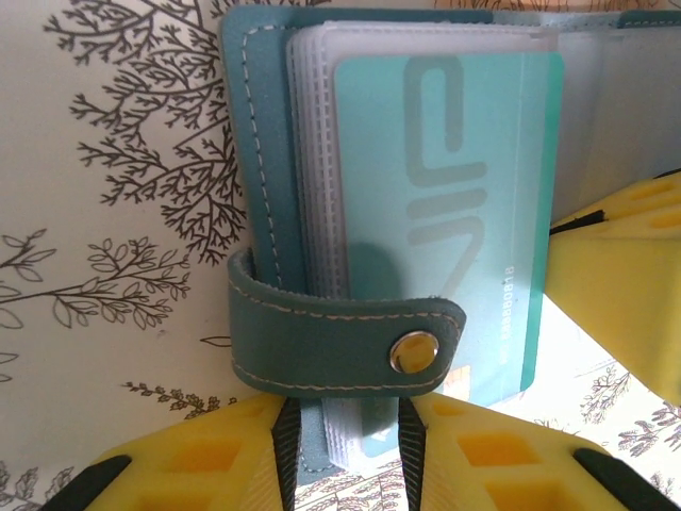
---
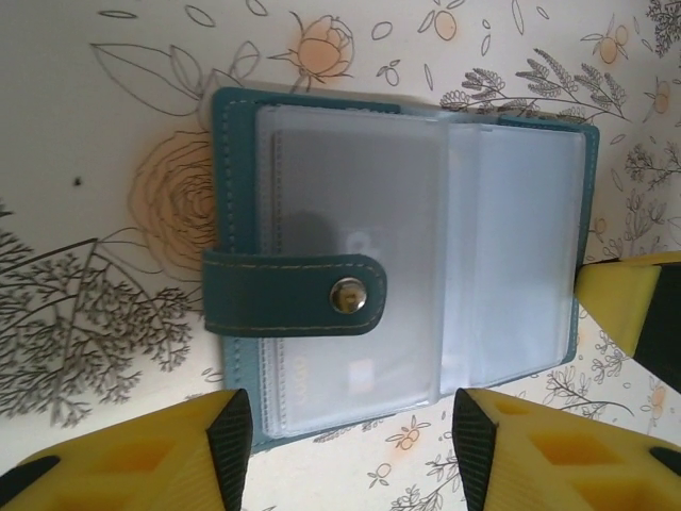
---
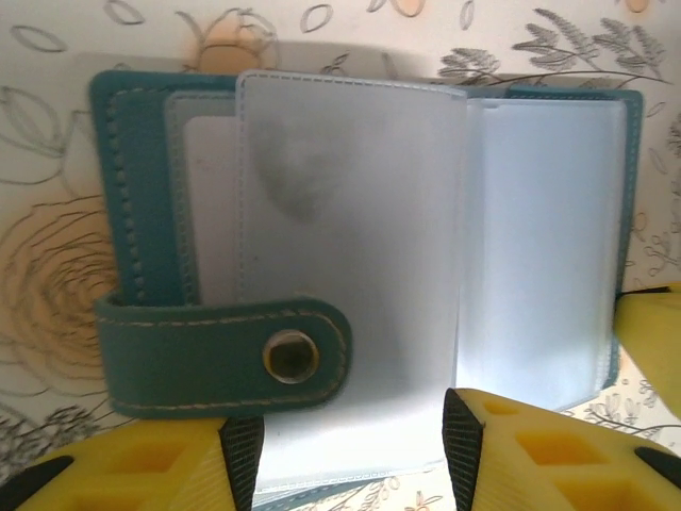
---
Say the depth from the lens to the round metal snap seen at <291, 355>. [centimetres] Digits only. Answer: 7.5
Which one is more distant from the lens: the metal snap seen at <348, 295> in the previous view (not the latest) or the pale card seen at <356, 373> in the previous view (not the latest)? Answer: pale card
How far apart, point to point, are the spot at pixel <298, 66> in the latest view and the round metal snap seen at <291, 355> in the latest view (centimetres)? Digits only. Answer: 6.4
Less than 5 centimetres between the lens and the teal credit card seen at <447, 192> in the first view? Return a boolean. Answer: false
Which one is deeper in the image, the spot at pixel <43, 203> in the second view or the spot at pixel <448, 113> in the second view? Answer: spot at pixel <448, 113> in the second view
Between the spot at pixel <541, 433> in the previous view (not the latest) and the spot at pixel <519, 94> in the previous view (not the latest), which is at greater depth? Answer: spot at pixel <519, 94> in the previous view (not the latest)
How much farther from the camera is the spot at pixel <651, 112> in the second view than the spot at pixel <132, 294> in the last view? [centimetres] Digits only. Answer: 11.7
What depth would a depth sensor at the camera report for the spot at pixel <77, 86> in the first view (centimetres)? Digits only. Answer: 6.5
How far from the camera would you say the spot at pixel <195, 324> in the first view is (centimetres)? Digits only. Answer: 8.3
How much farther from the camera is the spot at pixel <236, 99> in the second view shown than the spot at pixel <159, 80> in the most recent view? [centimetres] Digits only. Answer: 2.9
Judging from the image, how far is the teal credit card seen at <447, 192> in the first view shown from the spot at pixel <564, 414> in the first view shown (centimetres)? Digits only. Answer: 11.2
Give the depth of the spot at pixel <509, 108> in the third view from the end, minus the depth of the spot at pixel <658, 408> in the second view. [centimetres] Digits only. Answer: -15.1
